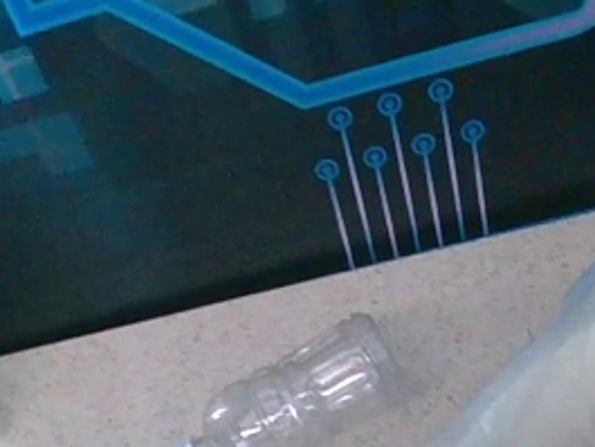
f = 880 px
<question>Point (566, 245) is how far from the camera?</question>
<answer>67.1 centimetres</answer>
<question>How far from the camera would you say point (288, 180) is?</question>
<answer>67.7 centimetres</answer>
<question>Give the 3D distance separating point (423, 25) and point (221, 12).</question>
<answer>13.6 centimetres</answer>
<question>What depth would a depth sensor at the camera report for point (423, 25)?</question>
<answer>62.1 centimetres</answer>
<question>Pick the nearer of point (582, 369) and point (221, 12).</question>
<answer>point (582, 369)</answer>
